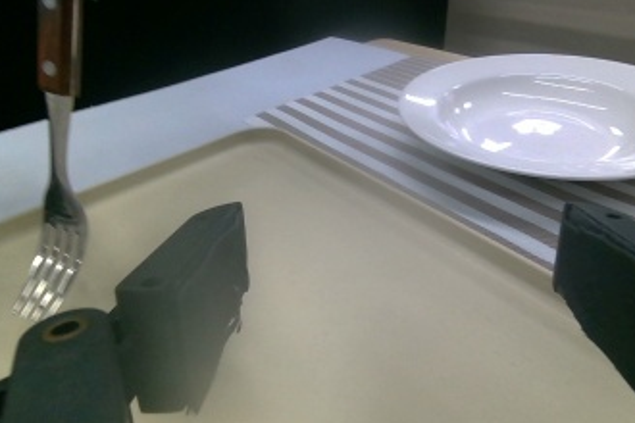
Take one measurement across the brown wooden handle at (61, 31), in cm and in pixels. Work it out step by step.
Real size ≈ 1.7 cm
Opposite edges: (40, 31), (82, 32)
Apparent size = √((82 − 40)² + (32 − 31)²) = 42 px
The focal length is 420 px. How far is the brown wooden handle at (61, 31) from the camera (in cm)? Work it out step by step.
Distance = focal length × real size / apparent size = 420 × 1.7 / 42 = 17.0 cm
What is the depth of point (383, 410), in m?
0.16
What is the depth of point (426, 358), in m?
0.18
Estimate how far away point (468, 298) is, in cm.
19.9
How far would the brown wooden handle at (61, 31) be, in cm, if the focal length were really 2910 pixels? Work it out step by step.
Distance = focal length × real size / apparent size = 2910 × 1.7 / 42 = 117.8 cm
